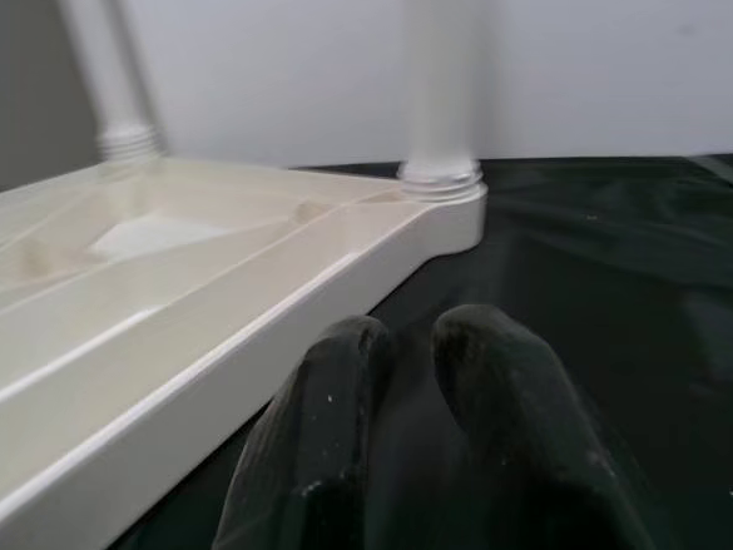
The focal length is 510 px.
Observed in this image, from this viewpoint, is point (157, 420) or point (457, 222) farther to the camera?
point (457, 222)

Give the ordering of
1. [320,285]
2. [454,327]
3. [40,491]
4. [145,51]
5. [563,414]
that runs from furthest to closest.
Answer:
[145,51]
[320,285]
[40,491]
[454,327]
[563,414]

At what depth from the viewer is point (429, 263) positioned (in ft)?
0.909

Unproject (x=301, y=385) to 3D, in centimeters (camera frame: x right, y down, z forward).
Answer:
(-0.9, 1.5, 6.9)

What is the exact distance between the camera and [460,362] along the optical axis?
8.4 cm

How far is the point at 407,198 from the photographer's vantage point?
0.278 meters

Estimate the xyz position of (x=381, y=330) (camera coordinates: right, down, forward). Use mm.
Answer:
(3, 10, 93)

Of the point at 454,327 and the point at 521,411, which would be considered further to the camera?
the point at 454,327

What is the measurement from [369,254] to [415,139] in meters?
0.069

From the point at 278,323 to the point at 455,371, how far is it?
11.6 centimetres

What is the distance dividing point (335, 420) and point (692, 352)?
176 mm

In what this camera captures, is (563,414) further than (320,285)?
No

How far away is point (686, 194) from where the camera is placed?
33.5 centimetres

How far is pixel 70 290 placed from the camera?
0.754ft

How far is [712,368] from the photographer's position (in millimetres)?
177

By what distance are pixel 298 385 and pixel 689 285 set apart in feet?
0.741

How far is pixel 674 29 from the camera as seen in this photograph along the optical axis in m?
0.395

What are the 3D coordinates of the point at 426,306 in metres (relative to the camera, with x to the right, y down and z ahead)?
(0.030, 0.016, 0.254)

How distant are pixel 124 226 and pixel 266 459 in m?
0.392

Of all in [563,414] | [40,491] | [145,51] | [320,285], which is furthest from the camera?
[145,51]

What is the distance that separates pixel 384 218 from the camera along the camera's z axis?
0.278 m

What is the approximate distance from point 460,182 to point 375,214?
0.049 m

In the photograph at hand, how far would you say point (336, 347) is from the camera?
3.00 inches
